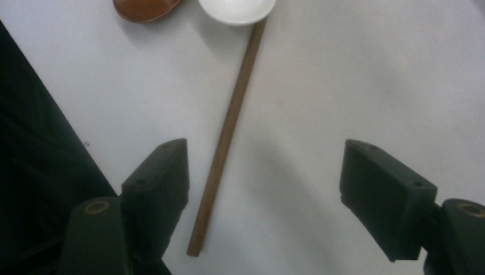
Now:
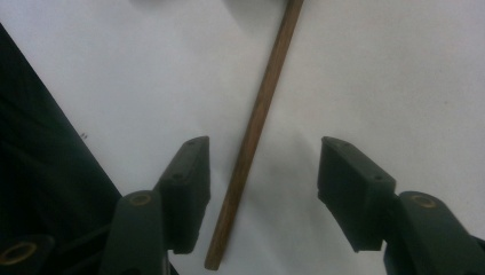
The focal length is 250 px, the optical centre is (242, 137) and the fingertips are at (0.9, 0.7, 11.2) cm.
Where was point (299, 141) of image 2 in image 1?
[267, 144]
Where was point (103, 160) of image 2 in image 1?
[102, 164]
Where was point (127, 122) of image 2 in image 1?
[123, 131]
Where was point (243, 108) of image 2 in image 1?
[218, 118]
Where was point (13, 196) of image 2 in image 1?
[18, 205]
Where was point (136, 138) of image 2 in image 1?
[130, 145]
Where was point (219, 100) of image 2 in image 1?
[198, 112]
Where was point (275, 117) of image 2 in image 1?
[244, 125]
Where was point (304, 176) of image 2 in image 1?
[281, 174]
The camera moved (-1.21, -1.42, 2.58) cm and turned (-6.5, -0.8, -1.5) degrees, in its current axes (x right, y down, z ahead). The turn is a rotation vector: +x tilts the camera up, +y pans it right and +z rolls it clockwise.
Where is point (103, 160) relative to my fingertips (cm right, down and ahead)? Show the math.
Same point in image 1: (102, 164)
Lens distortion: small
Corrected for the turn = (102, 164) rotated by (6.5, 0.8, 1.5) degrees = (107, 132)
Shift in y = 132 - 160 = -28 px
Pixels from centre = 132 - 137 = -5 px
Depth = (focal length · move down - pixels from centre · move ahead) / shift = (250 · (-1.42) - (-5) · 2.58) / (-28) = (-355 - (-12.9)) / (-28) = -342.1 / (-28) = 12.2 cm
Right of the camera = (x - centre x) · depth / focal length = (103 - 242) · 12.2 / 250 = -6.8 cm
Down from the camera = (y - centre y) · depth / focal length = (160 - 137) · 12.2 / 250 = 1.1 cm
Offset = (right, down, depth) - fingertips = (-6.8, 1.1, 12.2) - (0.9, 0.7, 11.2) = (-7.7, 0.4, 1.0) cm
If I closed now, would that point be between the fingertips? no
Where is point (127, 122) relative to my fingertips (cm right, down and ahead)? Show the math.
Same point in image 1: (123, 131)
Lens distortion: small
Corrected for the turn = (123, 131) rotated by (6.5, 0.8, 1.5) degrees = (127, 99)
Shift in y = 99 - 122 = -23 px
Pixels from centre = 99 - 137 = -38 px
Depth = (focal length · move down - pixels from centre · move ahead) / shift = (250 · (-1.42) - (-38) · 2.58) / (-23) = (-355 - (-98.04)) / (-23) = -256.96 / (-23) = 11.2 cm
Right of the camera = (x - centre x) · depth / focal length = (127 - 242) · 11.2 / 250 = -5.2 cm
Down from the camera = (y - centre y) · depth / focal length = (122 - 137) · 11.2 / 250 = -0.7 cm
Offset = (right, down, depth) - fingertips = (-5.2, -0.7, 11.2) - (0.9, 0.7, 11.2) = (-6.1, -1.4, 0.0) cm
If I closed now, would that point be between the fingertips? no
